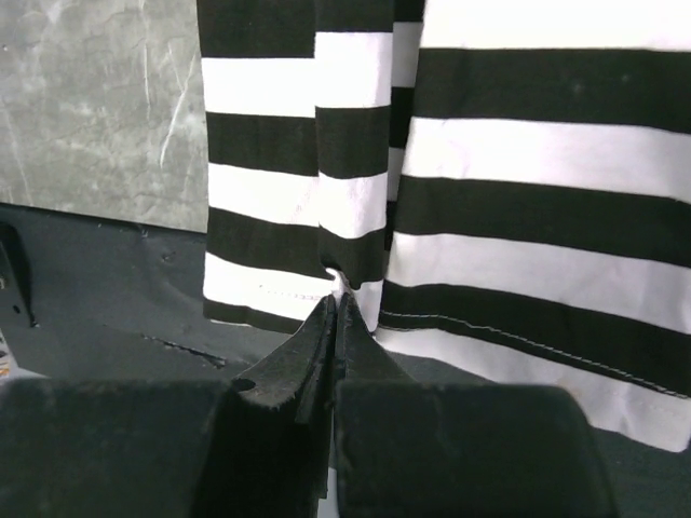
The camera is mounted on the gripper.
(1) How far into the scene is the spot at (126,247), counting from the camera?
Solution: Roughly 22.0 cm from the viewpoint.
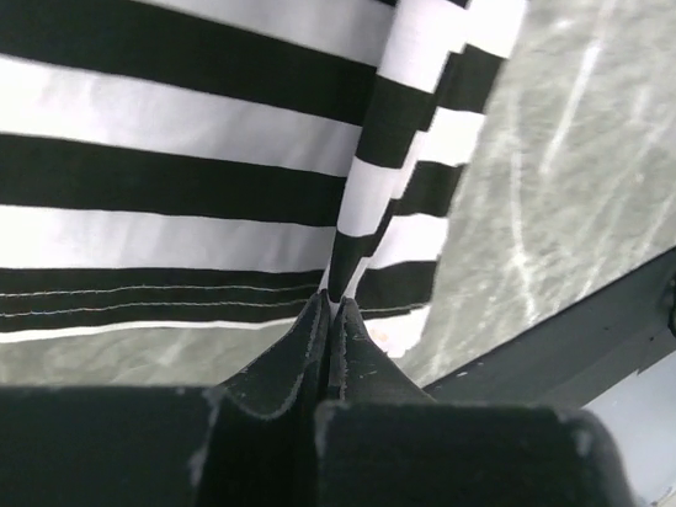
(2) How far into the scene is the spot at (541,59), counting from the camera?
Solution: Roughly 19.1 cm from the viewpoint.
